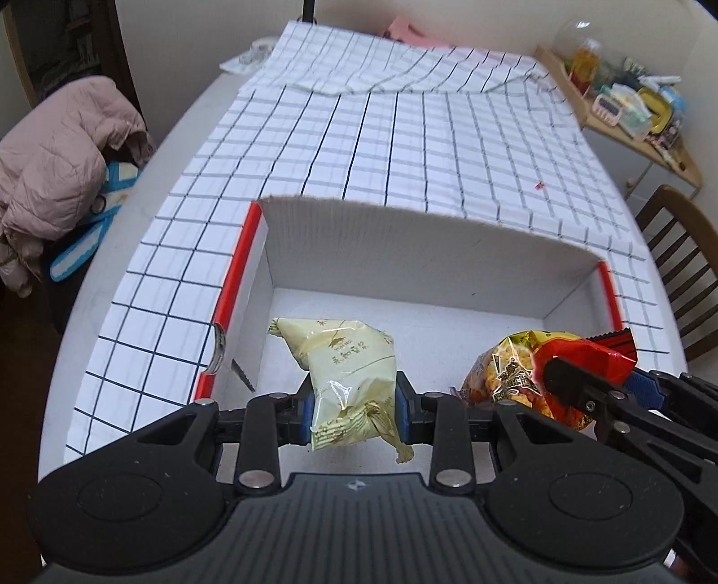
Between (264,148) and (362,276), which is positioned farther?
(264,148)

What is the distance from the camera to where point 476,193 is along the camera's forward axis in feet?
1.30

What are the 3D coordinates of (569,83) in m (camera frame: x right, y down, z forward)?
(0.513, -0.515, 0.557)

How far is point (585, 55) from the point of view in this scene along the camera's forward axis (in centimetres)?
50.4

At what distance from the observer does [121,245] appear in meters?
0.31

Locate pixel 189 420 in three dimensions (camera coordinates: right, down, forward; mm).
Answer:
(-48, 35, 85)

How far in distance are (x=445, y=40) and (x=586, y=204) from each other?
25.08 inches

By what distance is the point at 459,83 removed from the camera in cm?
56.8

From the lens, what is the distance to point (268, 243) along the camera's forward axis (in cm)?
24.9

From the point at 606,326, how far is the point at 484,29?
88.9cm

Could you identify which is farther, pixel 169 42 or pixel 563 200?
pixel 169 42

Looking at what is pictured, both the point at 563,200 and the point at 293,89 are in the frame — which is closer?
the point at 563,200

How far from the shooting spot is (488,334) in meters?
0.30

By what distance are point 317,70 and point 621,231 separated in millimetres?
609

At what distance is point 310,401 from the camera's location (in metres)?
0.12

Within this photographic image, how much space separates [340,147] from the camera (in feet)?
1.36

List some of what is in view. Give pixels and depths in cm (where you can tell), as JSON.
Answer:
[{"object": "wooden chair", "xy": [677, 251]}, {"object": "pink jacket", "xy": [59, 157]}, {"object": "checked cloth", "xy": [404, 143], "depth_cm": 43.2}, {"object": "pale yellow snack bag", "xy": [345, 364], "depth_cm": 13.2}, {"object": "open red-and-white box", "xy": [430, 251], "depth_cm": 24.4}]

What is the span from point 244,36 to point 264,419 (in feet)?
3.34
